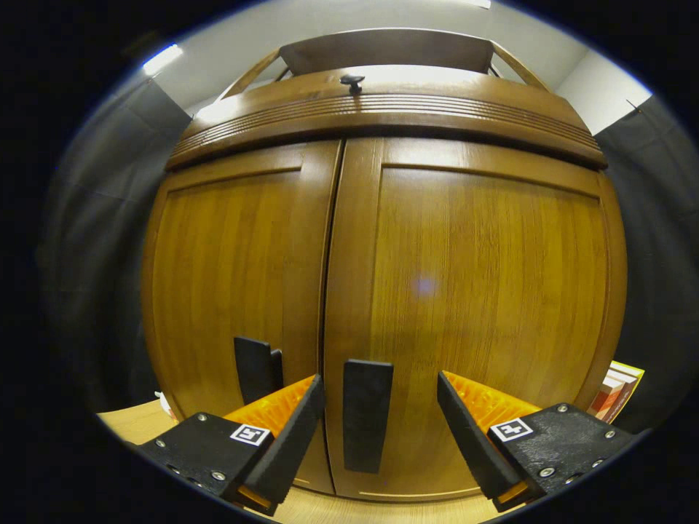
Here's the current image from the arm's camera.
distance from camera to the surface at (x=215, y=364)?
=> 19.9 centimeters
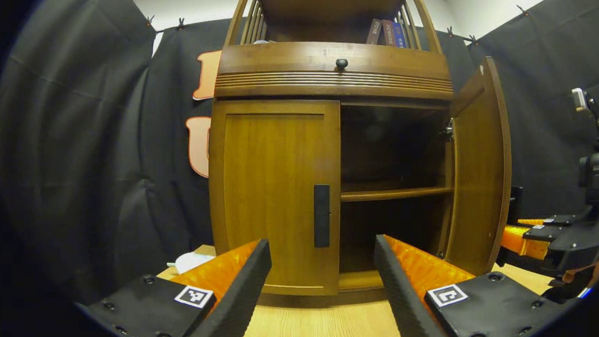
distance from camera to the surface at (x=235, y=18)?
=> 49.3 centimeters
